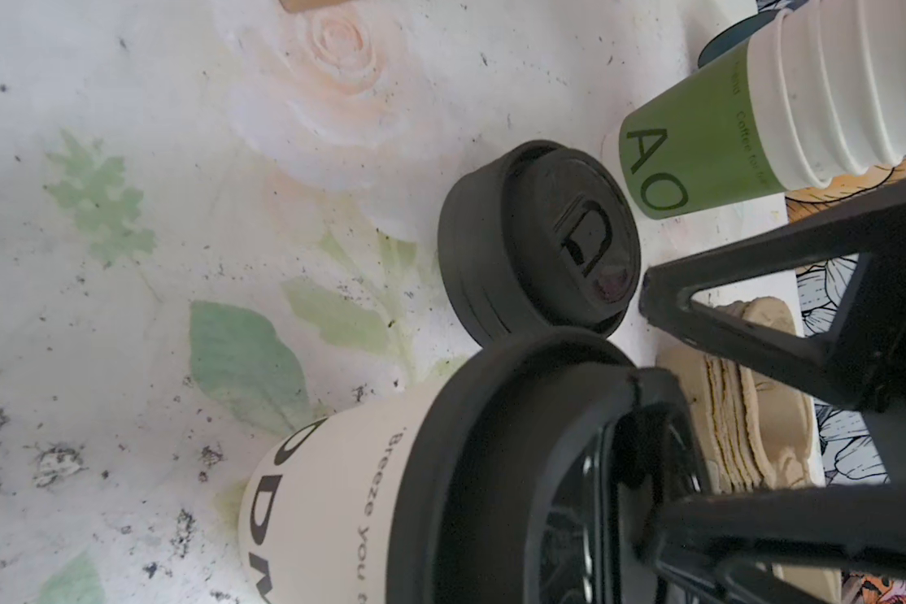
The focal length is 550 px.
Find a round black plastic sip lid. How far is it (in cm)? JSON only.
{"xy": [537, 231], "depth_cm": 21.5}
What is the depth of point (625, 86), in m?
0.38
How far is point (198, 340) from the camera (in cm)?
17.0
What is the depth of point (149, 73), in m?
0.17
